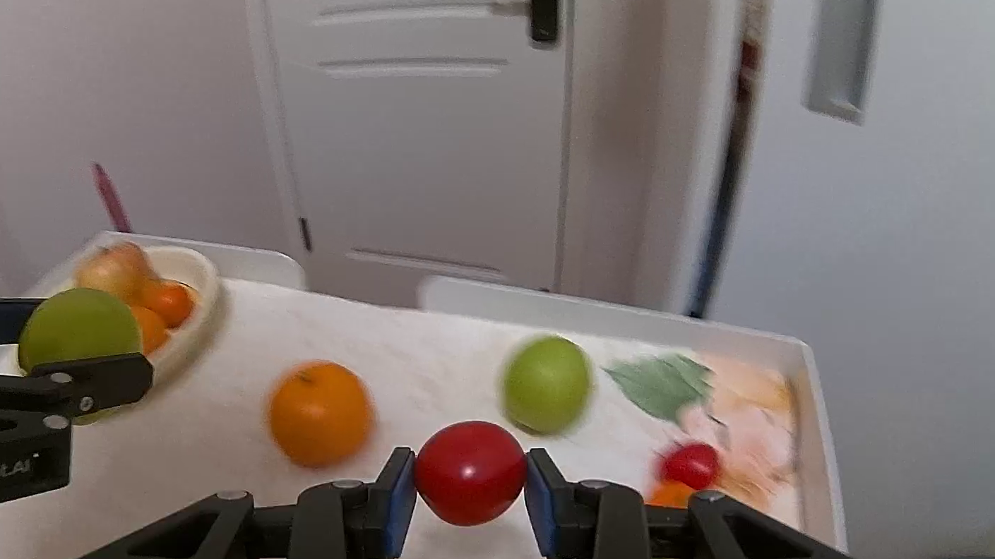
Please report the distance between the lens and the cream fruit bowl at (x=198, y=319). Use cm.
34.8cm
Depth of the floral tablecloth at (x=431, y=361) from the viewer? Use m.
0.352m
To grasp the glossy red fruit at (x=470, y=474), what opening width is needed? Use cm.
2.9cm
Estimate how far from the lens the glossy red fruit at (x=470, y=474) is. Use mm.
127mm
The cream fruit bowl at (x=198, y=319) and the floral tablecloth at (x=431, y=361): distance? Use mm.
174mm
